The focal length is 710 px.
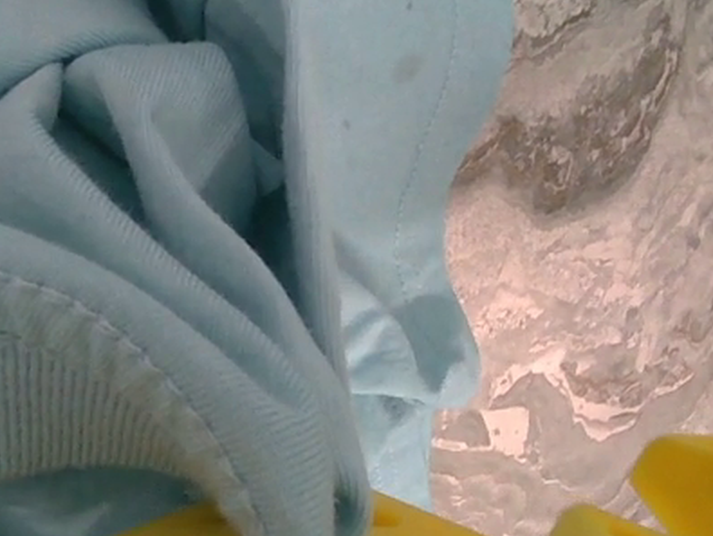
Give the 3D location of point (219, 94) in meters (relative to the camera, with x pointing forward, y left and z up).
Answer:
(0.115, 0.023, 0.029)

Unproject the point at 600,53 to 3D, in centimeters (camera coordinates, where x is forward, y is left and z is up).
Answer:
(26.5, -8.8, 7.9)

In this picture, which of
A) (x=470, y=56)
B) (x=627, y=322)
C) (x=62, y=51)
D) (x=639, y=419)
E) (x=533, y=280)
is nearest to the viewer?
(x=62, y=51)

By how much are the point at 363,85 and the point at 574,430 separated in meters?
0.202

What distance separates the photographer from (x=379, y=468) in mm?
222

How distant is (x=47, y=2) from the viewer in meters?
0.112

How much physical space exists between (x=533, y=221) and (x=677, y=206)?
0.108 m

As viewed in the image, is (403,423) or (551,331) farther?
(551,331)

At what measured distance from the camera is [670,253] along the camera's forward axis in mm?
336

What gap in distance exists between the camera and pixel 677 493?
17.4 centimetres

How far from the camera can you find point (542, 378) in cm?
28.8

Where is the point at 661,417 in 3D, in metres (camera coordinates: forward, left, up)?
(0.370, -0.152, -0.075)

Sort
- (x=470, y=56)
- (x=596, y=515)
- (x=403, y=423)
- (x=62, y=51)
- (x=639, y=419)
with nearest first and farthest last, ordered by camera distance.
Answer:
(x=62, y=51)
(x=596, y=515)
(x=470, y=56)
(x=403, y=423)
(x=639, y=419)

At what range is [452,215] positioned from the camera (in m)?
0.231

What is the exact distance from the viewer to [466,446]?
0.265 metres

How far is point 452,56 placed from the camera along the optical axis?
185 mm

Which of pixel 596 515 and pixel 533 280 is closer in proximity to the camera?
pixel 596 515

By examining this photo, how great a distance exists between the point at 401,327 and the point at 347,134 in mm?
56

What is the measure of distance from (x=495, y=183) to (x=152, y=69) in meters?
0.155

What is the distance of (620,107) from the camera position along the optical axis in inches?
11.09

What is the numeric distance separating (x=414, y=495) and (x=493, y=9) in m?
0.153

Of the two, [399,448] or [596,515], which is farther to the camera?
[399,448]

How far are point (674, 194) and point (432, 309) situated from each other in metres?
0.174
